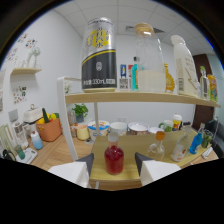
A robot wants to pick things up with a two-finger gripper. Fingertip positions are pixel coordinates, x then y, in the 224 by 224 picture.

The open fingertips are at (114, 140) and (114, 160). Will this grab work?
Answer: Yes

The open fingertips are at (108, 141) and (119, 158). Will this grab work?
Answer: Yes

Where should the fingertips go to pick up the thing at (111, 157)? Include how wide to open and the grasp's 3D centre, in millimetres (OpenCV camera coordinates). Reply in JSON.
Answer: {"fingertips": [[100, 149], [125, 146]], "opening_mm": 44, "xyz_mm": [2, 62, 146]}

